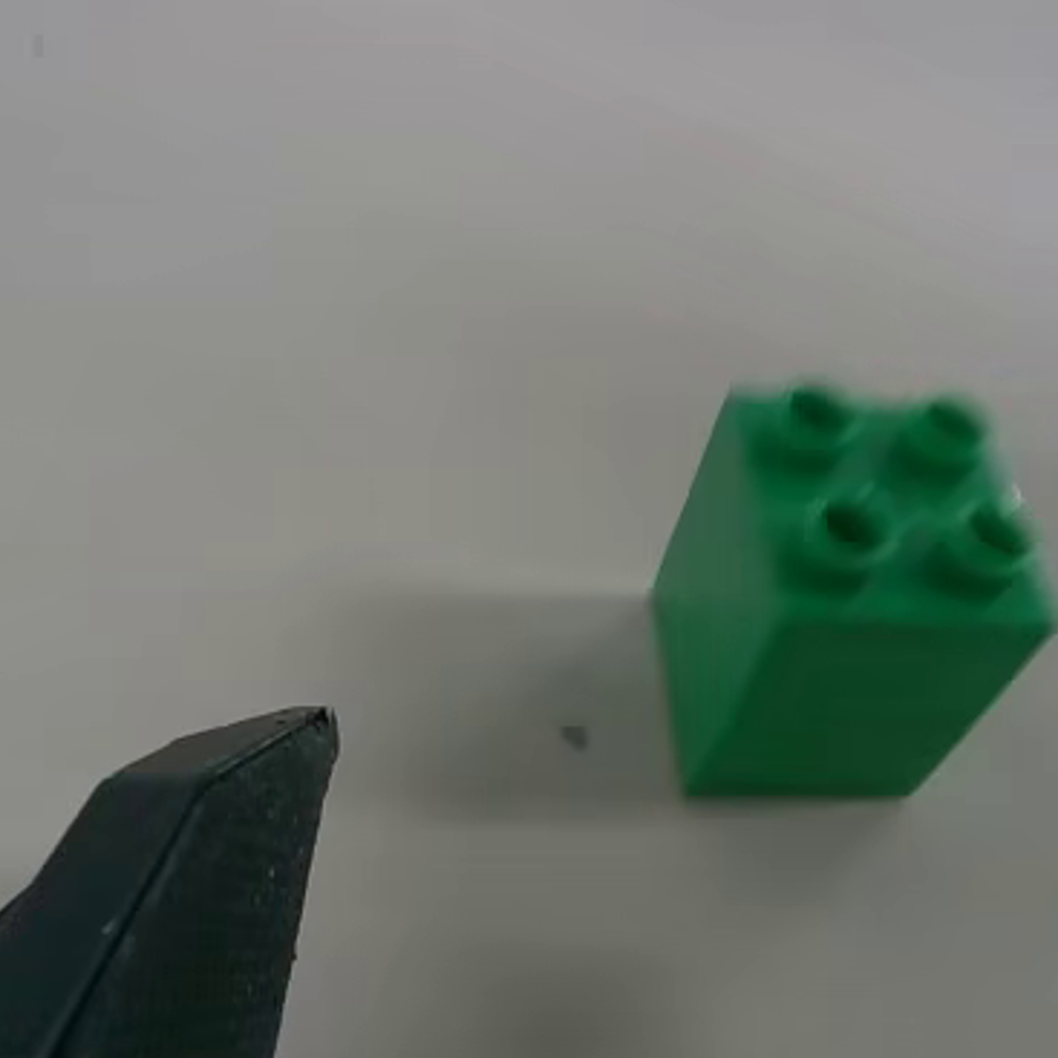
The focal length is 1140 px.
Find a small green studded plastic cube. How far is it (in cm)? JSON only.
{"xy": [851, 592], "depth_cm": 11.9}
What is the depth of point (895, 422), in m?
0.134
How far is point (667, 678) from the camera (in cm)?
15.2
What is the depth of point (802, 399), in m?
0.129
